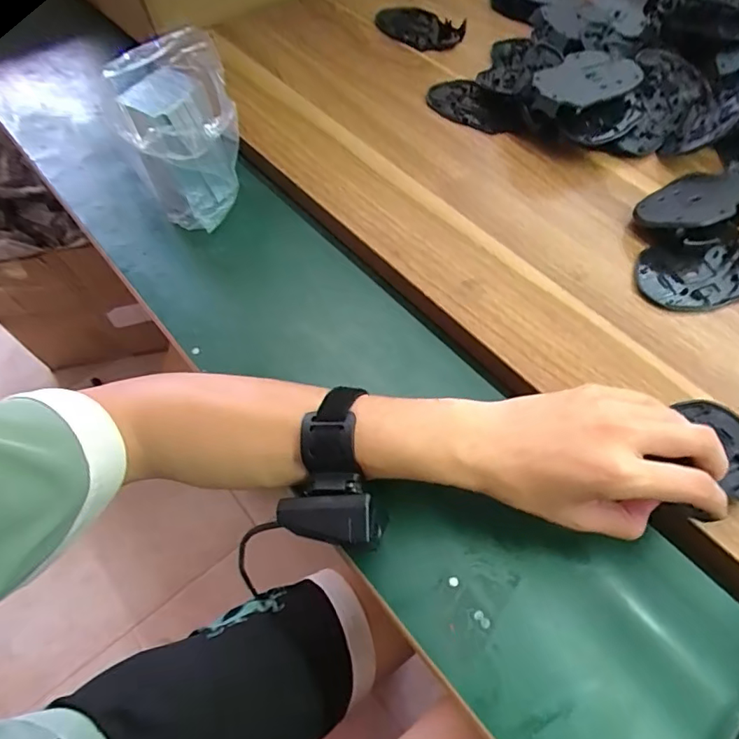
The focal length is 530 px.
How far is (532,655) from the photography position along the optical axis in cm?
32.1

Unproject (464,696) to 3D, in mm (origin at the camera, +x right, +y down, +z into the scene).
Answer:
(58, 200, 314)

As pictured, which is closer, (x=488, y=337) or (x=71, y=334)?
(x=488, y=337)

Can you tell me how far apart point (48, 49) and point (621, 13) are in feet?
2.361

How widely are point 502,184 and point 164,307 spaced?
13.12 inches

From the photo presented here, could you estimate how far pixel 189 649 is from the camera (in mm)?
488

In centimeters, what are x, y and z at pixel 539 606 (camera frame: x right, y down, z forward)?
(11.1, 15.5, 33.6)

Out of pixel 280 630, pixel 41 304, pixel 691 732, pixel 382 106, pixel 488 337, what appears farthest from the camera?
pixel 41 304

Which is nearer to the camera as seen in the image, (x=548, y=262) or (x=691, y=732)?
(x=691, y=732)

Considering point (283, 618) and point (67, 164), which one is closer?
point (283, 618)

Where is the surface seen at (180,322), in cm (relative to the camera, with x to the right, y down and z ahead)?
(-16.0, -3.9, 45.9)

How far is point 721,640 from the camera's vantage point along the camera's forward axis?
1.045ft

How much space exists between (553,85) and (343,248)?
26.7 centimetres

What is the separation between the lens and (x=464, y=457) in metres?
0.316

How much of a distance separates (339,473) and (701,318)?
12.61 inches

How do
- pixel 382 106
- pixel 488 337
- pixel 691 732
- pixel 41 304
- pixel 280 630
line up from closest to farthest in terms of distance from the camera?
1. pixel 691 732
2. pixel 488 337
3. pixel 280 630
4. pixel 382 106
5. pixel 41 304

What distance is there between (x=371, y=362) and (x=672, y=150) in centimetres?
38.5

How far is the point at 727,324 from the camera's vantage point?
16.44 inches

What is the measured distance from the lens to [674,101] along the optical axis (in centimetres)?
57.2

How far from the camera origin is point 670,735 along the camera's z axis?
29.4cm

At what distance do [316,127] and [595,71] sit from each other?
28.3cm

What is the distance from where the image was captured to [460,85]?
0.591m

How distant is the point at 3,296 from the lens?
3.445 ft
